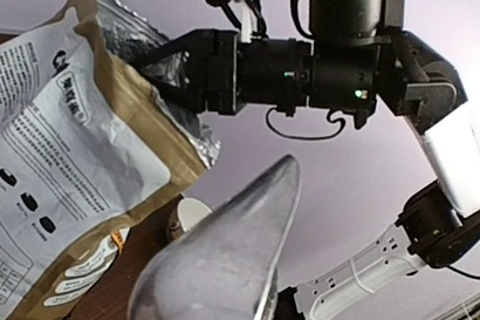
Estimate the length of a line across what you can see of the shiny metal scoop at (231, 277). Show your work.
Actual size: about 3.2 cm
Edges: (155, 256), (275, 290)
Size in the image = sqrt((275 - 155)^2 + (290 - 256)^2) = 125 px
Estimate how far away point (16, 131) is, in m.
0.27
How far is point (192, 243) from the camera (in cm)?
10.1
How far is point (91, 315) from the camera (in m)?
0.47
